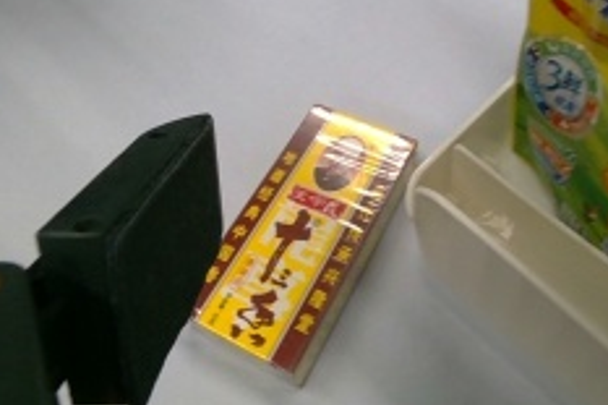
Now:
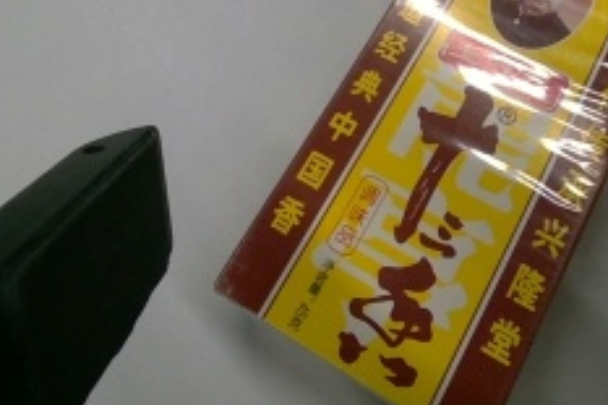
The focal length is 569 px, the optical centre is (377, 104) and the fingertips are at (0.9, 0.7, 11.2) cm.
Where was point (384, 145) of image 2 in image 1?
[258, 239]
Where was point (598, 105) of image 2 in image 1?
[361, 214]
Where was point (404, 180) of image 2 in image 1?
[266, 255]
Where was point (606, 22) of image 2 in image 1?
[369, 175]
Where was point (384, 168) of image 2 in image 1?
[257, 250]
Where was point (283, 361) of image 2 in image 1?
[205, 354]
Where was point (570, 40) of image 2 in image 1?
[351, 185]
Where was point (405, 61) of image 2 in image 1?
[271, 200]
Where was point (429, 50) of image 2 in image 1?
[283, 194]
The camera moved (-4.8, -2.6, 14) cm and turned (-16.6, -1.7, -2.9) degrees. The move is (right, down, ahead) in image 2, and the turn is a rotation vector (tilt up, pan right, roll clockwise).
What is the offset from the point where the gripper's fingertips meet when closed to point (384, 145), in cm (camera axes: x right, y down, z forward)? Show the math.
Same point in image 1: (258, 239)
Lens distortion: small
Corrected for the turn = (258, 239) rotated by (16.6, 1.7, 2.9) degrees = (276, 66)
Shift in x = 276 - 384 = -108 px
Pixels from centre = 276 - 377 = -101 px
Depth = (focal length · move right - pixels from centre · move ahead) / shift = (569 · (-4.8) - (-101) · 14) / (-108) = (-2731.2 - (-1414)) / (-108) = -1317.2 / (-108) = 12.2 cm
Right of the camera = (x - centre x) · depth / focal length = (384 - 377) · 12.2 / 569 = 0.2 cm
Down from the camera = (y - centre y) · depth / focal length = (145 - 104) · 12.2 / 569 = 0.9 cm
Offset = (right, down, depth) - fingertips = (0.2, 0.9, 12.2) - (0.9, 0.7, 11.2) = (-0.7, 0.2, 1.0) cm
Between the fingers? maybe
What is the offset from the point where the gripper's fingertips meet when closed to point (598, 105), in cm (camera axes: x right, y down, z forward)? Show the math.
Same point in image 1: (361, 214)
Lens distortion: small
Corrected for the turn = (361, 214) rotated by (16.6, 1.7, 2.9) degrees = (377, 47)
Shift in x = 377 - 598 = -221 px
Pixels from centre = 377 - 377 = 0 px
Depth = (focal length · move right - pixels from centre · move ahead) / shift = (569 · (-4.8) - 0 · 14) / (-221) = (-2731.2 - 0) / (-221) = -2731.2 / (-221) = 12.4 cm
Right of the camera = (x - centre x) · depth / focal length = (598 - 377) · 12.4 / 569 = 4.8 cm
Down from the camera = (y - centre y) · depth / focal length = (105 - 104) · 12.4 / 569 = 0.0 cm
Offset = (right, down, depth) - fingertips = (4.8, 0.0, 12.4) - (0.9, 0.7, 11.2) = (3.9, -0.7, 1.2) cm
Between the fingers? maybe
